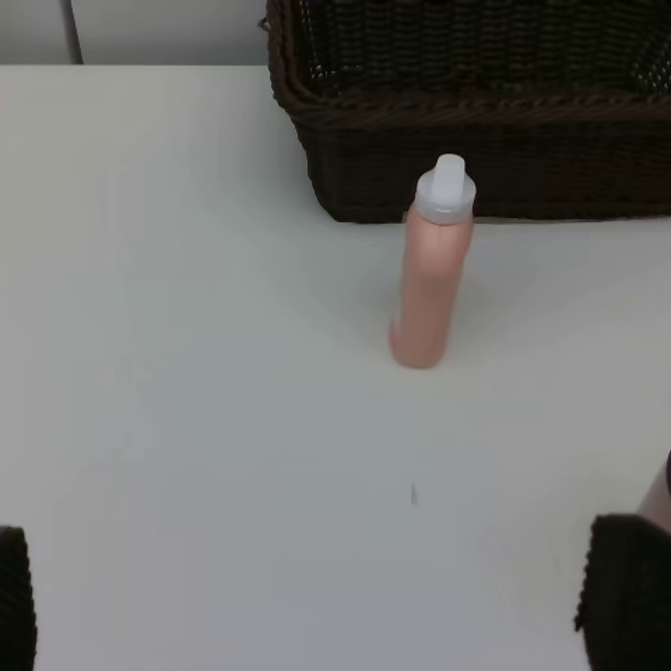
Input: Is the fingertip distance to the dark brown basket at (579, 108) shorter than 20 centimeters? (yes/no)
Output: No.
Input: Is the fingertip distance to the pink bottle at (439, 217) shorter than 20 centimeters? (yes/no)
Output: No.
